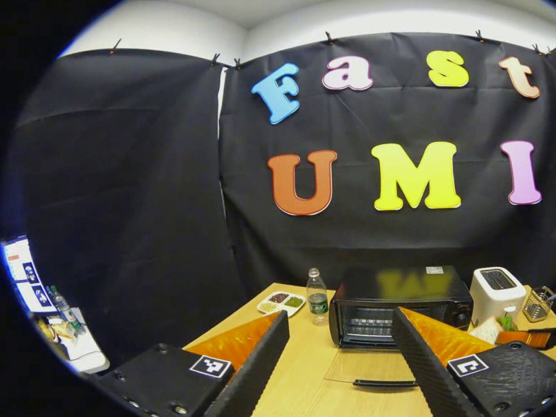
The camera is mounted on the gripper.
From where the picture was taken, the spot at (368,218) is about 811 mm away.
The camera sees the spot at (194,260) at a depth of 969 mm.
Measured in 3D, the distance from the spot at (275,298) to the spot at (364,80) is 1063 mm.
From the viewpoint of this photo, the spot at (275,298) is 773 mm away.
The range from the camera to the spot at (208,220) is 1028 mm.
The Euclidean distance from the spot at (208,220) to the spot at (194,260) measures 218 mm.
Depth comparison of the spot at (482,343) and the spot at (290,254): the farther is the spot at (290,254).
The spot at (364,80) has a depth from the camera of 771 mm.
